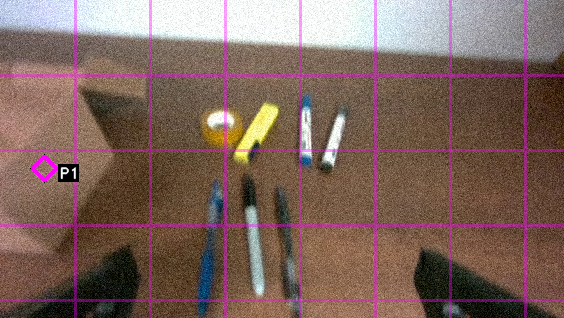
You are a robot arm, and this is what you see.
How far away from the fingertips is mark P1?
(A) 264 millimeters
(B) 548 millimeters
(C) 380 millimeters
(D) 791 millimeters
(A) 264 millimeters
